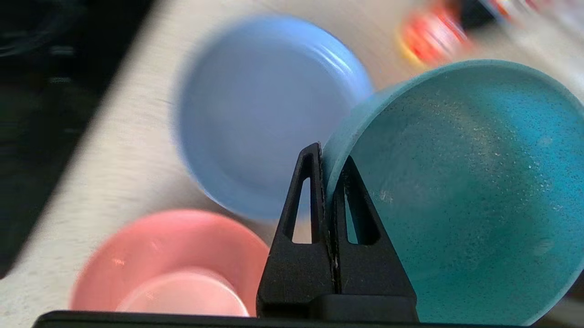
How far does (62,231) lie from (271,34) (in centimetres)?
27.5

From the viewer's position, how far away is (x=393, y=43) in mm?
331

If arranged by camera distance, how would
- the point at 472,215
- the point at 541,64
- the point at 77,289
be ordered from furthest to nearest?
the point at 541,64, the point at 77,289, the point at 472,215

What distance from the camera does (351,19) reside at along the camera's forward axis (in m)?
0.320

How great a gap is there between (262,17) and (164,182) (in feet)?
0.621

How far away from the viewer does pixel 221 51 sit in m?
0.278

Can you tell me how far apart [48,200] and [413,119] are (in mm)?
318

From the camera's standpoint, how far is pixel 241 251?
0.961 feet

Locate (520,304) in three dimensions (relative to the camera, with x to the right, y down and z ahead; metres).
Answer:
(0.095, 0.056, 0.125)

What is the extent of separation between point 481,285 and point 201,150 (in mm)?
232

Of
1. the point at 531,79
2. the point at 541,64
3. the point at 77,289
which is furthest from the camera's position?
the point at 541,64

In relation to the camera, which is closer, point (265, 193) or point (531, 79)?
point (531, 79)

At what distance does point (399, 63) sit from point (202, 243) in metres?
0.285

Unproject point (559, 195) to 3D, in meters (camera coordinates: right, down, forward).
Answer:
(0.117, 0.011, 0.130)

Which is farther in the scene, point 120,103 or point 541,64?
point 541,64

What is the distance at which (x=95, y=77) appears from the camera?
273 mm

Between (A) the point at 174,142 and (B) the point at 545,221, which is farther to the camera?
(A) the point at 174,142

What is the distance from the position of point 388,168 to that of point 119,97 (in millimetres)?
256

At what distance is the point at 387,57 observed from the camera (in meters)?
0.330

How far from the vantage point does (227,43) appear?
27.9cm

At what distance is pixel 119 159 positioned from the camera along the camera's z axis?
11.10 inches

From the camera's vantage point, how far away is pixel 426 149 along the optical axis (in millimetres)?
154

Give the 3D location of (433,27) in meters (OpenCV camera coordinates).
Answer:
(0.143, -0.148, 0.303)
